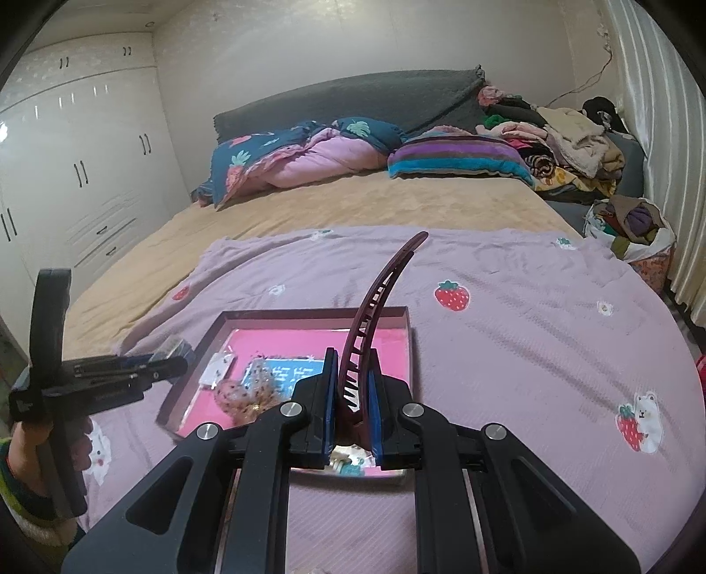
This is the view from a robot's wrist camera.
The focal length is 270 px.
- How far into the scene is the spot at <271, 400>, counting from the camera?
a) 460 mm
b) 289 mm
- b) 289 mm
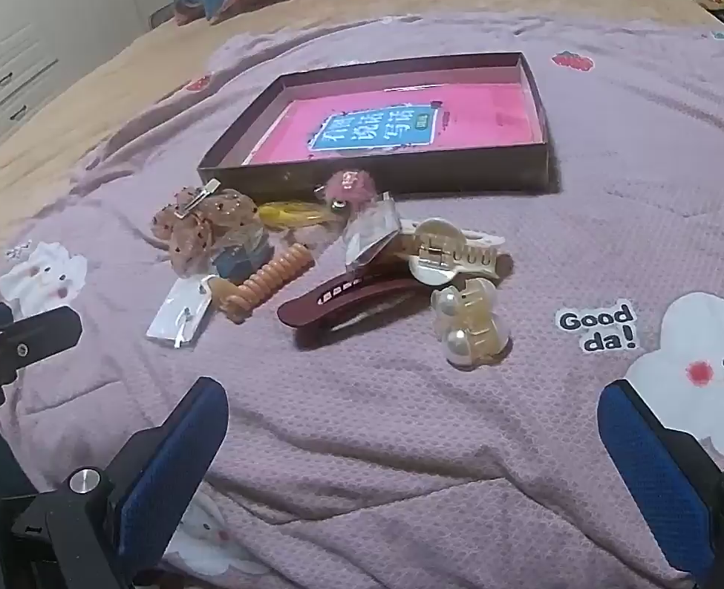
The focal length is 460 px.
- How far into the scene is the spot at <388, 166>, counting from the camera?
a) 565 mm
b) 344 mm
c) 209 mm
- b) 344 mm
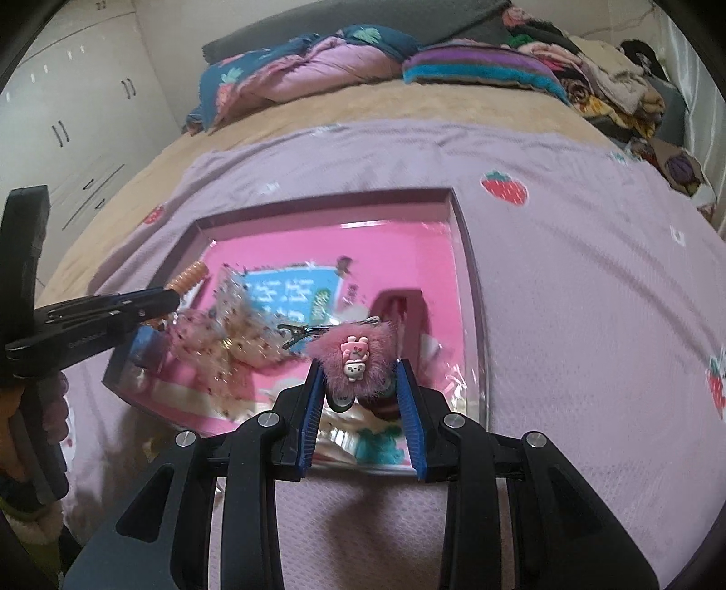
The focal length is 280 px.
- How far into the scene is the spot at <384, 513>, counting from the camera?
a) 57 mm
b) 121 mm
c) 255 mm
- b) 121 mm
